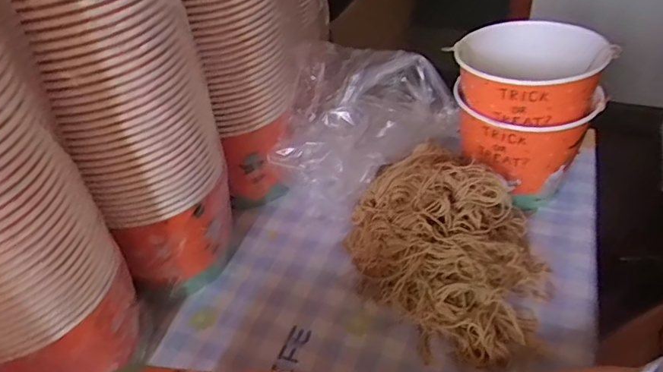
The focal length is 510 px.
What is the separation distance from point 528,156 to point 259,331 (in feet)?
1.197

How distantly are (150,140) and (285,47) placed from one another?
0.789 ft

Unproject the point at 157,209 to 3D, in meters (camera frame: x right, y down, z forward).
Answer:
(-0.170, 0.023, 0.492)

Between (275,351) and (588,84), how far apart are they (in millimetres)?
441

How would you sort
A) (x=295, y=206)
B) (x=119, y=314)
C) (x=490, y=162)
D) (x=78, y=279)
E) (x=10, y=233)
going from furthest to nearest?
(x=295, y=206) → (x=490, y=162) → (x=119, y=314) → (x=78, y=279) → (x=10, y=233)

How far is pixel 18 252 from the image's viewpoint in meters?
0.356

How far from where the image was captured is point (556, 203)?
0.669 metres

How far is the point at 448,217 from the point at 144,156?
0.318m

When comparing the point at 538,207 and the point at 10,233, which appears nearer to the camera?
the point at 10,233

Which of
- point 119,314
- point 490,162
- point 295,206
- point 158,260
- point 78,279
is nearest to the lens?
point 78,279

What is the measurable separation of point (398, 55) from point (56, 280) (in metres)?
0.504

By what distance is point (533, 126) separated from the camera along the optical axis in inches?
22.26

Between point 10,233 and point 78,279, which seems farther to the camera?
point 78,279

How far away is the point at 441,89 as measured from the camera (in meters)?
0.720

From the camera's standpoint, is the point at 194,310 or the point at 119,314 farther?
the point at 194,310

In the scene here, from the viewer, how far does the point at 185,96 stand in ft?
1.546

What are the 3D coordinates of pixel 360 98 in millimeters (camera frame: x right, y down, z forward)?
(40, -121, 700)

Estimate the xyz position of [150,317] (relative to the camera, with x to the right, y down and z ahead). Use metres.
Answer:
(-0.197, 0.143, 0.549)

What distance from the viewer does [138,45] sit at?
0.406 metres

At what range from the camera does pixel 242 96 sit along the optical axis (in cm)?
58.3

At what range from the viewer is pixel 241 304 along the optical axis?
1.900 ft

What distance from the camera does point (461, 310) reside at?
0.522 meters

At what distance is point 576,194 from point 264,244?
41.8 centimetres
